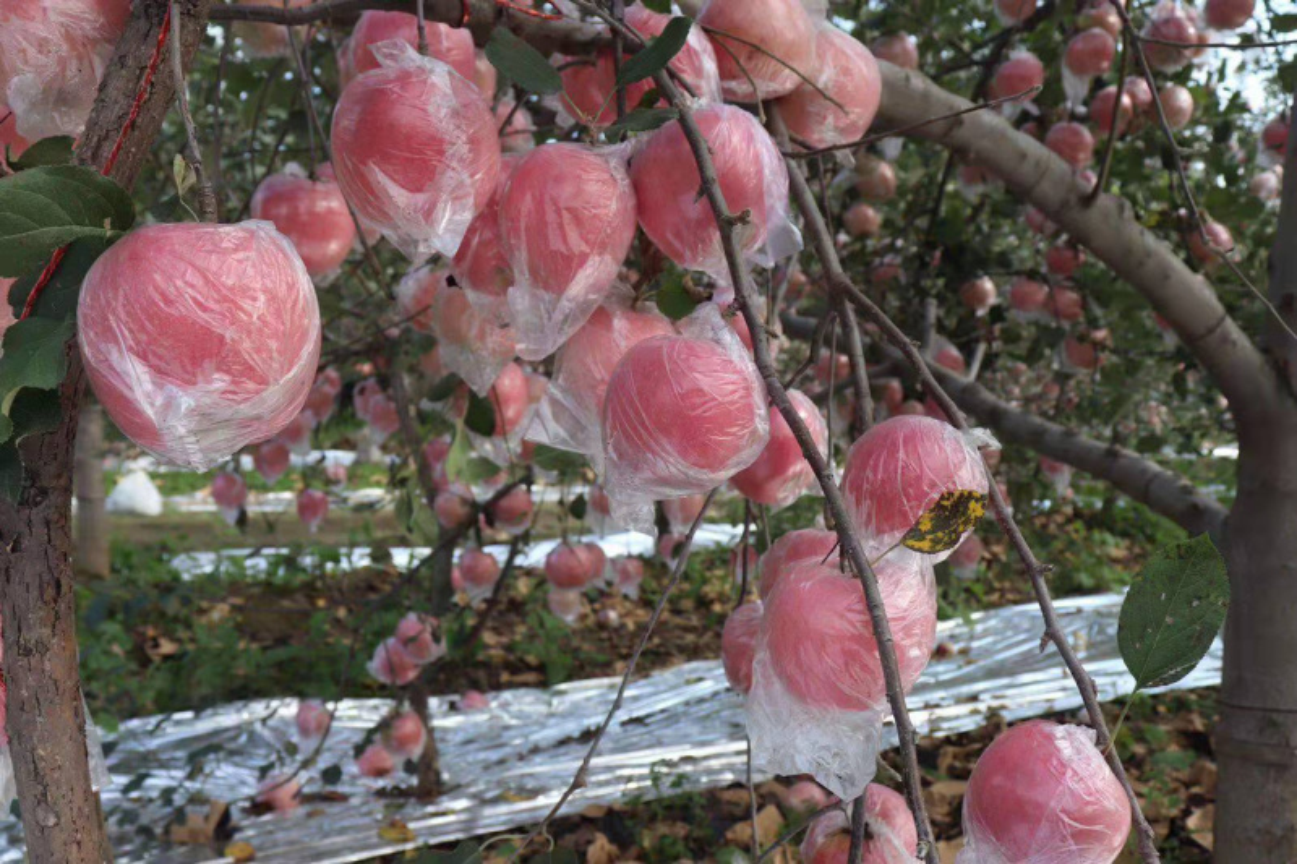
In this image, the depth of the green leaf near (1172, 611) is roughly 57.5 cm.
A grasp on the green leaf near (1172, 611) requires a jaw opening of about 4.0 cm.
